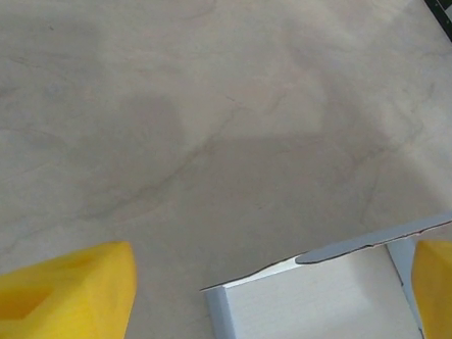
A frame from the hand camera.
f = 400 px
### How far does the grey-blue strip at (215, 296) sit to either side of the jaws? Give it in cm. Roughly is fine.
Seen from the wrist camera, the grey-blue strip at (215, 296) is offset from the fingertips by 4 cm left.

### How much reach is still needed along the approach axis to get level with the grey-blue strip at (215, 296)? Give it in cm. Roughly is fine.
Depth-wise, along the approach, the grey-blue strip at (215, 296) lies in front of the fingers by 14 cm.

